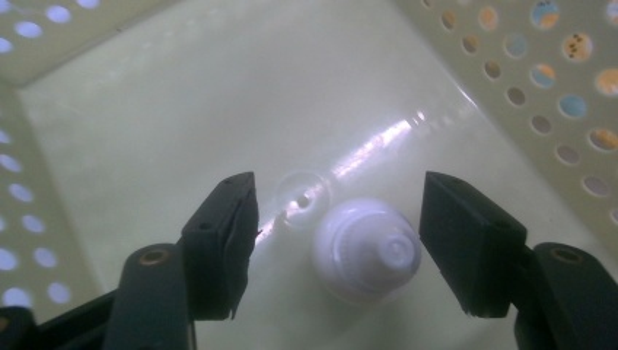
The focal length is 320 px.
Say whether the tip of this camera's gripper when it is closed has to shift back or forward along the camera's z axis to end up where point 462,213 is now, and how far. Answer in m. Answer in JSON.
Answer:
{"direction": "back", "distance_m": 0.035}

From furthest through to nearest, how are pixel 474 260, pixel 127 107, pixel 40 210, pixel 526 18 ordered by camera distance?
pixel 127 107, pixel 40 210, pixel 526 18, pixel 474 260

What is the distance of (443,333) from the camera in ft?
0.427

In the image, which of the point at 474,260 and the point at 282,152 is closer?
the point at 474,260

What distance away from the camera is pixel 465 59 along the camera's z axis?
5.61 inches

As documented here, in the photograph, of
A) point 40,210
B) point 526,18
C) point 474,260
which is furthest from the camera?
point 40,210

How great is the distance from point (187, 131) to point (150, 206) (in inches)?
1.51

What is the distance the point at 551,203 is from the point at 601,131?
41 mm

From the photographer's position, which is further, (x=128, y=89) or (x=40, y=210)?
(x=128, y=89)

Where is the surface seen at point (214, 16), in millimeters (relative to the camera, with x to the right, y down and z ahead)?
(-49, -83, 165)

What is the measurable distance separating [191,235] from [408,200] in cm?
10.2

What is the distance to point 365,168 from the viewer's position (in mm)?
146

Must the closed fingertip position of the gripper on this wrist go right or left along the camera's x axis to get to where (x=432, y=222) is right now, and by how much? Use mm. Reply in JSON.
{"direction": "right", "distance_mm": 27}

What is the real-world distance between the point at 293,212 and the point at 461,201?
0.078 meters

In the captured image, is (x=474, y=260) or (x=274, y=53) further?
(x=274, y=53)

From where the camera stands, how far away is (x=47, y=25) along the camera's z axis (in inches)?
5.84

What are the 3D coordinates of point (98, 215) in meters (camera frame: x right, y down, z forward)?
(-0.097, 0.018, 0.144)

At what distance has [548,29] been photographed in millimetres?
105

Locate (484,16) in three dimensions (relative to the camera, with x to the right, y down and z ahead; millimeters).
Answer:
(69, -62, 123)

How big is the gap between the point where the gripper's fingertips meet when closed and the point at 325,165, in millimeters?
36

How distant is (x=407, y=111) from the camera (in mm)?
151

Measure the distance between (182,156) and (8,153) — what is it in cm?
7.0

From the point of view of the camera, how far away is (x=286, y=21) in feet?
0.536

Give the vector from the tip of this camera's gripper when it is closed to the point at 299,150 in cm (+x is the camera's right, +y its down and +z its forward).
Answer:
(-1.4, -1.9, 3.5)

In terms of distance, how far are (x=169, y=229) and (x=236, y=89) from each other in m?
0.073

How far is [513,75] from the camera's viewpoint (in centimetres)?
12.6

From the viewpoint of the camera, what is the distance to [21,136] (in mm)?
146
